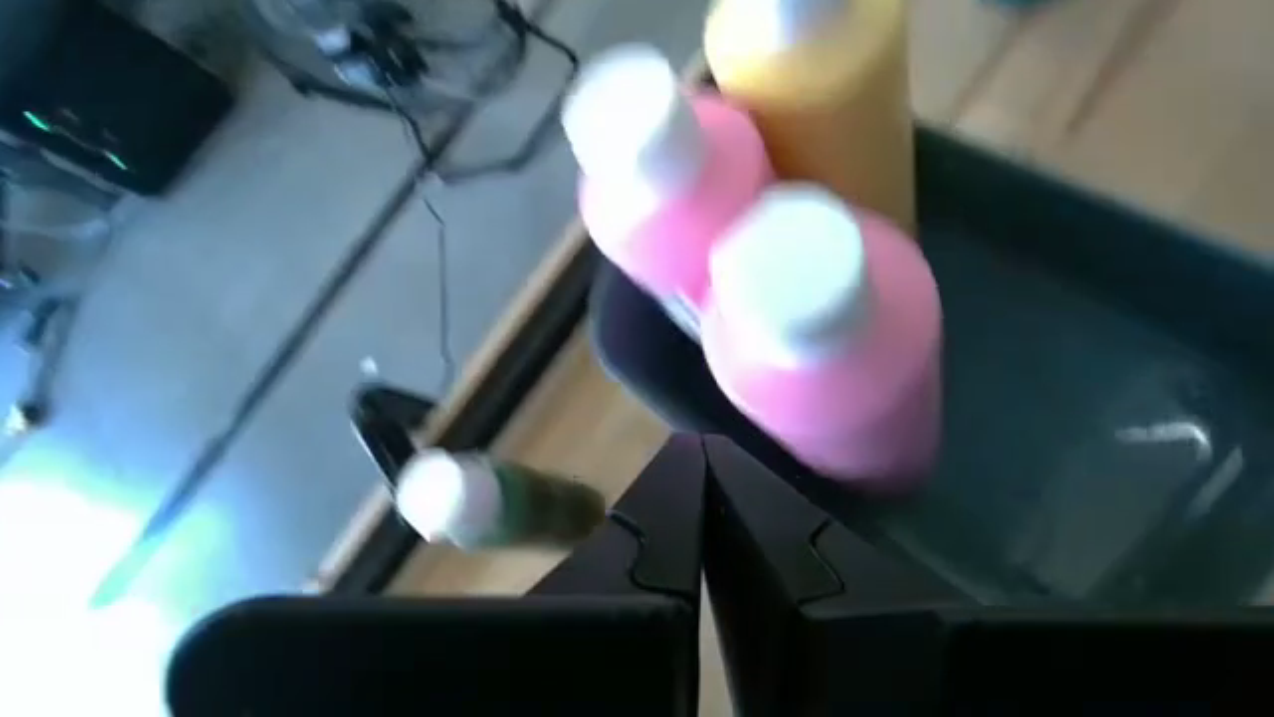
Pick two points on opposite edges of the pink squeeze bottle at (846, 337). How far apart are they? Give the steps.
Physical span ~ 4.8 cm
Opposite edges: (703, 337), (940, 337)
Apparent span = 940 - 703 = 237 px
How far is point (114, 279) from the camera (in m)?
2.188
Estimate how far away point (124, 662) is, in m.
1.618
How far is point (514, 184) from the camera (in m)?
1.560
